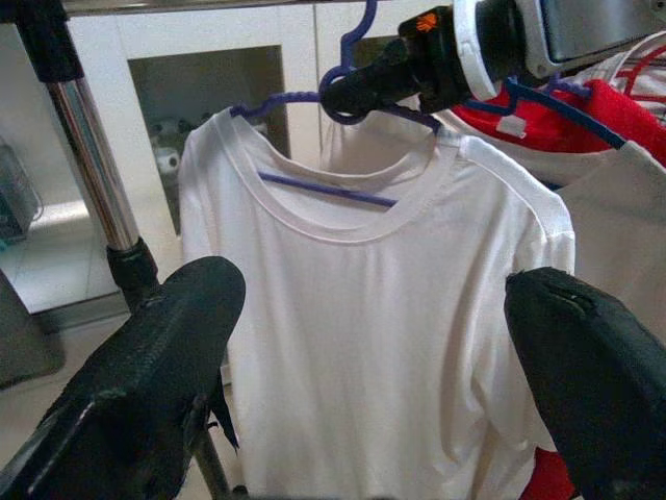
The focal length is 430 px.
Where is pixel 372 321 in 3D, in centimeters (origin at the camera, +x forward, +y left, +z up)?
(41.2, -3.4, -6.8)

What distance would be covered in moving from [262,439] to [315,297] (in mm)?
298

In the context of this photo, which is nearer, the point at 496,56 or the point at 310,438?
the point at 496,56

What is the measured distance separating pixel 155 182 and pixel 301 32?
0.36 metres

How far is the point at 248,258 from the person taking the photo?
440 millimetres

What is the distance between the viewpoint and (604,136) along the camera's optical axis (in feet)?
1.02

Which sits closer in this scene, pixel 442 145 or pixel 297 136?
pixel 442 145

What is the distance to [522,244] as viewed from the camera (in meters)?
0.31

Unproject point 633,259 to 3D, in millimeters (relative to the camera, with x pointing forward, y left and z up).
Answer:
(328, -230, -7)

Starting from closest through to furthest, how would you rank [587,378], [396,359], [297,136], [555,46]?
1. [587,378]
2. [555,46]
3. [396,359]
4. [297,136]

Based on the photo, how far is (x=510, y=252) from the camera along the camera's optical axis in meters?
0.32

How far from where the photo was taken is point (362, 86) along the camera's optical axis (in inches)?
11.02

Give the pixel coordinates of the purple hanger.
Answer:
[313,188]

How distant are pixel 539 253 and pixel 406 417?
0.796ft

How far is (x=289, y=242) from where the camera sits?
40.6 cm

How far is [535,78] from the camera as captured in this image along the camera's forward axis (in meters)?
0.23

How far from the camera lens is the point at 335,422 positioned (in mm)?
522

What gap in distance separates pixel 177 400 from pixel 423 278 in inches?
12.45
